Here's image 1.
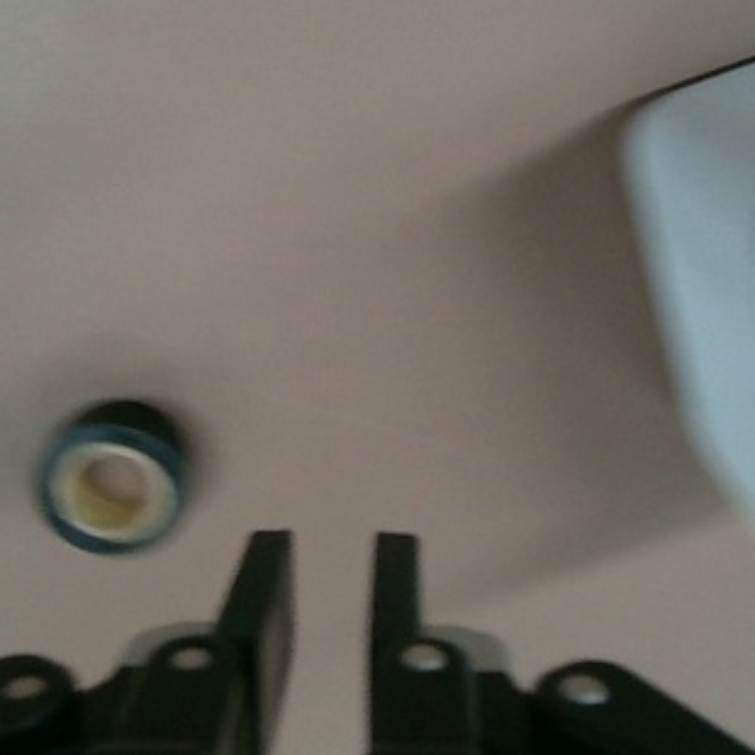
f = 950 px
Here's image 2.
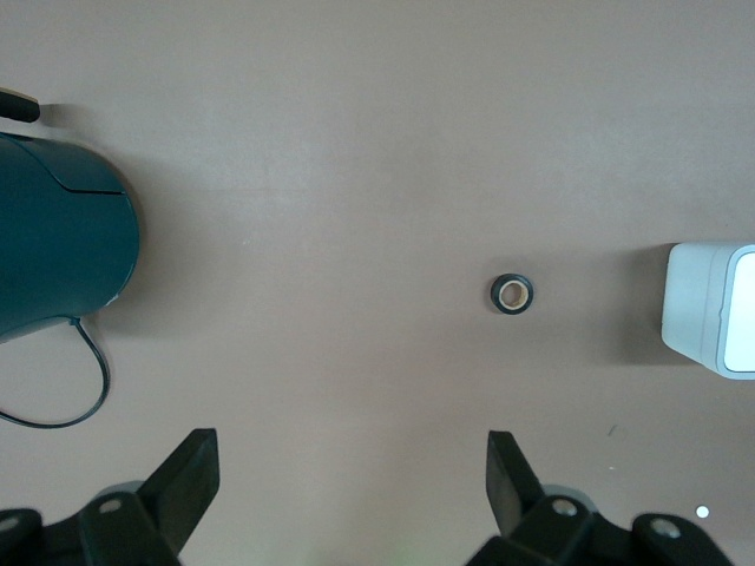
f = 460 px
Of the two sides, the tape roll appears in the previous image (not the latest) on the left.
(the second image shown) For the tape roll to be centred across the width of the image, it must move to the left.
